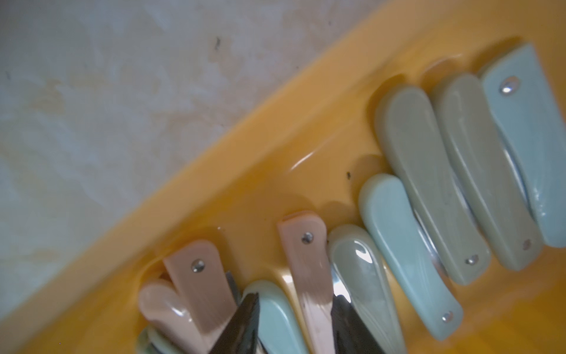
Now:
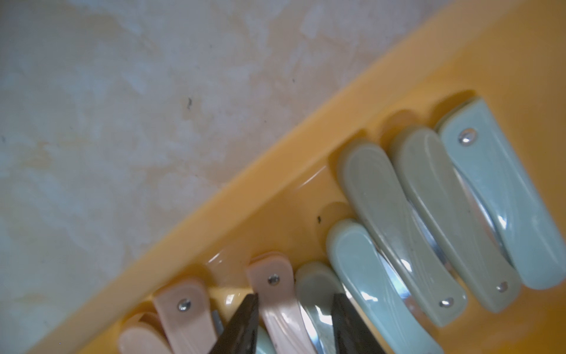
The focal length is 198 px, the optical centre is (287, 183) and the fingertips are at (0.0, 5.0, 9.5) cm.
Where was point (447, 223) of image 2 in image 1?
[479, 177]
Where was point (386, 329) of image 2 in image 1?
[412, 288]
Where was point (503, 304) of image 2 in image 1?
[524, 262]
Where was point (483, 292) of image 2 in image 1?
[509, 250]
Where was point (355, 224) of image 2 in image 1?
[390, 178]
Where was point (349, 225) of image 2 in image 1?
[383, 179]
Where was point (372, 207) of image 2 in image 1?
[409, 159]
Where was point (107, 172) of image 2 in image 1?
[125, 118]
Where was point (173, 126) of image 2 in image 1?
[198, 69]
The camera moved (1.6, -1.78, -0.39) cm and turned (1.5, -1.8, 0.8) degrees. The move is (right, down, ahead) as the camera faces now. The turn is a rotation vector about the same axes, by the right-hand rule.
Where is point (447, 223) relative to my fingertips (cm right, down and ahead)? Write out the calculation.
In image 1: (479, 177)
Lens distortion: small
With the camera's turn undone = (479, 177) rotated by (-1.5, 1.8, -0.8) degrees = (491, 179)
Disparity in x = 491 − 447 = 44 px
Pixels from centre = 491 − 287 = 204 px
Depth = (focal length × move right − pixels from centre × move ahead) / disparity = (198 × 1.6 − 204 × (-0.39)) / 44 = (316.8 − (-79.56)) / 44 = 396.36 / 44 = 9.0 cm
Right of the camera = (x − centre x) × depth / focal length = (447 − 287) × 9.0 / 198 = 7.3 cm
Down from the camera = (y − centre y) × depth / focal length = (223 − 183) × 9.0 / 198 = 1.8 cm
From the fingertips = (right, down, depth) − fingertips = (7.3, 1.8, 9.0) − (0.0, 5.0, 9.5) = (7.3, -3.2, -0.5) cm
Between the fingers? no
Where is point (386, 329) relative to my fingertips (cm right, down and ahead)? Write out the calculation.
In image 1: (412, 288)
Lens distortion: small
With the camera's turn undone = (412, 288) rotated by (-1.5, 1.8, -0.8) degrees = (424, 295)
Disparity in x = 424 − 386 = 38 px
Pixels from centre = 424 − 287 = 137 px
Depth = (focal length × move right − pixels from centre × move ahead) / disparity = (198 × 1.6 − 137 × (-0.39)) / 38 = (316.8 − (-53.43)) / 38 = 370.23 / 38 = 9.7 cm
Right of the camera ≈ 4.9 cm
Down from the camera ≈ 6.7 cm
From the fingertips = (right, down, depth) − fingertips = (4.9, 6.7, 9.7) − (0.0, 5.0, 9.5) = (4.9, 1.7, 0.2) cm
Between the fingers? maybe
